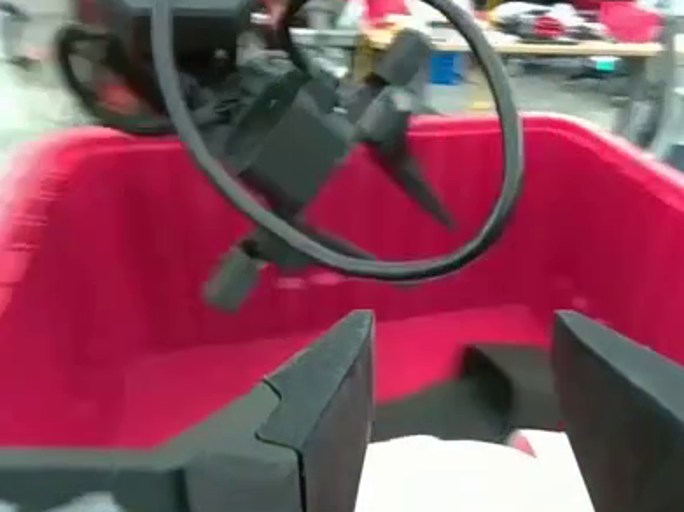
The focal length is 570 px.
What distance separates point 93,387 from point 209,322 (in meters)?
0.108

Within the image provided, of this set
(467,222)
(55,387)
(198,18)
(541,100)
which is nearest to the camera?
(198,18)

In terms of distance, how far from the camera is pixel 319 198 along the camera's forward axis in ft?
1.525

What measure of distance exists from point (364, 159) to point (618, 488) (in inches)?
15.59

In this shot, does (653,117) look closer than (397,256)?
No

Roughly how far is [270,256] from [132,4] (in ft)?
0.445

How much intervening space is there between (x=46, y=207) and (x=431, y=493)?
0.278 m

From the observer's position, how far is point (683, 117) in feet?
6.606

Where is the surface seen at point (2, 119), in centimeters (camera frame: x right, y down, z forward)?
(-178.9, -73.0, 318.0)

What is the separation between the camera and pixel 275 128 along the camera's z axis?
24.7 centimetres

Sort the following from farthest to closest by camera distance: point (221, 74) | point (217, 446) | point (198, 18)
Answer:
point (221, 74) > point (198, 18) > point (217, 446)

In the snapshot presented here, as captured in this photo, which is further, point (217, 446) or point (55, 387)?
point (55, 387)

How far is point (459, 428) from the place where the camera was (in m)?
0.423

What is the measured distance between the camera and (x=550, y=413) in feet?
1.288

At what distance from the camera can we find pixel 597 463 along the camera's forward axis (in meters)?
0.082

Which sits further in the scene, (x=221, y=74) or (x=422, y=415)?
(x=422, y=415)

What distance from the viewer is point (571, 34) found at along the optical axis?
2.347 m

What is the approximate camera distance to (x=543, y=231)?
0.518m

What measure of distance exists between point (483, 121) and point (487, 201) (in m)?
0.077

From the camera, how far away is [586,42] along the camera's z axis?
2.267 meters

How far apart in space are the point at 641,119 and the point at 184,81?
7.772ft

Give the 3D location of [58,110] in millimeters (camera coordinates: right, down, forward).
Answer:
(-1541, -801, 3251)

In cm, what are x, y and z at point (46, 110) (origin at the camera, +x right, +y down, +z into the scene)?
(-161.0, -80.2, 326.1)
